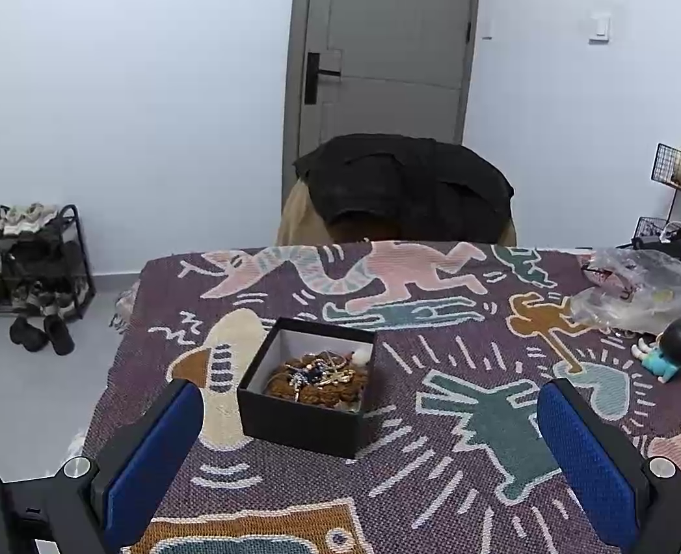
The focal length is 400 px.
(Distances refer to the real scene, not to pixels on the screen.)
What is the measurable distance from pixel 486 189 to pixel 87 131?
5.402 feet

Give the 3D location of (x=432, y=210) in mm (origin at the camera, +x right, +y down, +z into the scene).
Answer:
(193, -139, 820)

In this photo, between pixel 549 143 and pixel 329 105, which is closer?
pixel 549 143

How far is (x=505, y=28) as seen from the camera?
137.9 centimetres

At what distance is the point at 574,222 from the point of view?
118.3 centimetres

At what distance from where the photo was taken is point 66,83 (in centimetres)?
131.0

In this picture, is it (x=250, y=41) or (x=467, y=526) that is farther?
(x=250, y=41)

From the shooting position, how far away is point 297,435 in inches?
12.58

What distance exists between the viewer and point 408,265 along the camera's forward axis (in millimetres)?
625

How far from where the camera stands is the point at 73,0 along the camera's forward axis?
1133 millimetres

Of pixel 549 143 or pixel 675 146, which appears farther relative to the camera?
pixel 549 143

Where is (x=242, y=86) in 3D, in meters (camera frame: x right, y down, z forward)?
(-0.432, -0.805, 1.544)

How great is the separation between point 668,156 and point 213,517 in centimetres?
107.0

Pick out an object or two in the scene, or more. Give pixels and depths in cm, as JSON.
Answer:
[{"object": "black jewelry box", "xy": [307, 390], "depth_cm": 34.1}]

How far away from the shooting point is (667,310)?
1.362ft

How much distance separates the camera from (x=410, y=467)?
0.314 m

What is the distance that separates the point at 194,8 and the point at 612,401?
1.842 m

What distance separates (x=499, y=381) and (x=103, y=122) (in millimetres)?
1790
